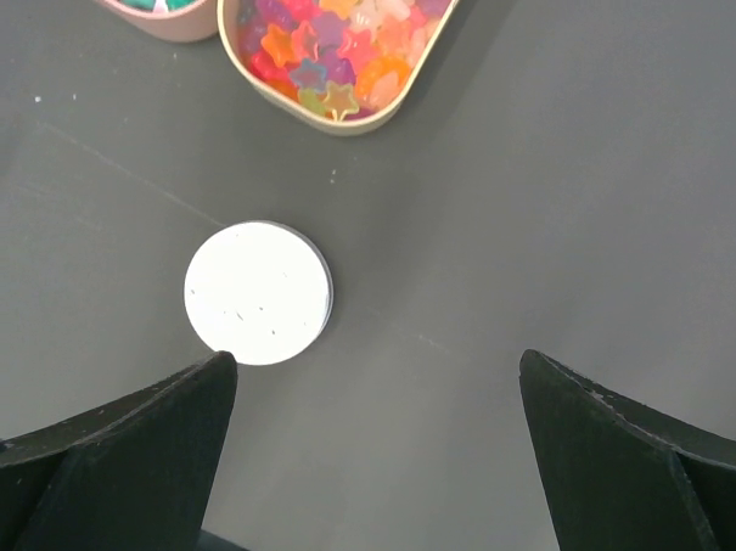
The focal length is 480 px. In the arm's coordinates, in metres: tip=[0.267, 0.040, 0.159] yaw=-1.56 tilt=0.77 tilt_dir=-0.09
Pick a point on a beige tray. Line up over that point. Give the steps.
Beige tray: at (276, 100)
Spot straight below the gripper: (357, 303)
Error right in the image ~ -0.043 m
Error up in the image ~ 0.111 m
Image right, in the arm's axes = (cos(yaw), sin(yaw)) = (cos(-1.56), sin(-1.56)) = (0.011, -1.000)
Image up, in the arm's axes = (-sin(yaw), cos(yaw)) = (1.000, 0.011)
Move = error right * image right + error up * image up = -0.043 * (0.011, -1.000) + 0.111 * (1.000, 0.011) = (0.111, 0.044) m
Goal = tip + move = (0.267, 0.040) + (0.111, 0.044) = (0.378, 0.084) m
Distance to move = sqrt(0.111**2 + 0.044**2) = 0.119 m
Lined up already (within 0.02 m)? 0.119 >= 0.02, so no
